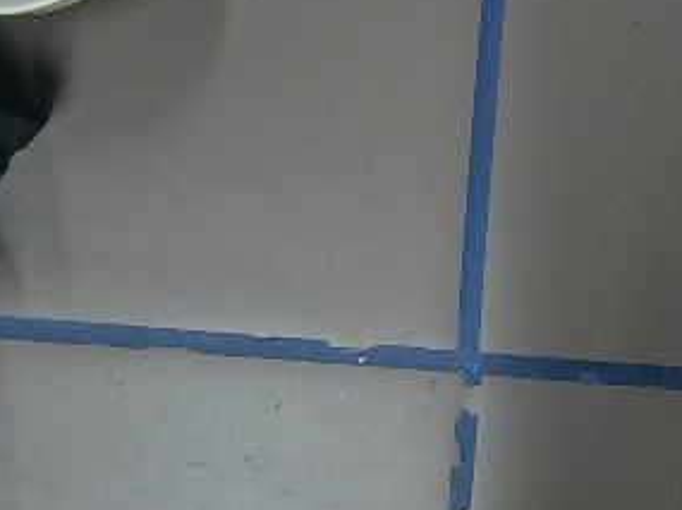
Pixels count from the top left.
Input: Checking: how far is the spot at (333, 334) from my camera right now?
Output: Looks like 19.6 in.
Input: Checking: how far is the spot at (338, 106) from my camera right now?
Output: Looks like 19.7 in.
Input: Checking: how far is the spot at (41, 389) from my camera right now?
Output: Looks like 20.2 in.
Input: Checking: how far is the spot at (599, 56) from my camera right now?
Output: Looks like 19.1 in.
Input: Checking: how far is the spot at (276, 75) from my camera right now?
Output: Looks like 19.8 in.
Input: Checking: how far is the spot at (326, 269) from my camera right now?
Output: Looks like 19.6 in.
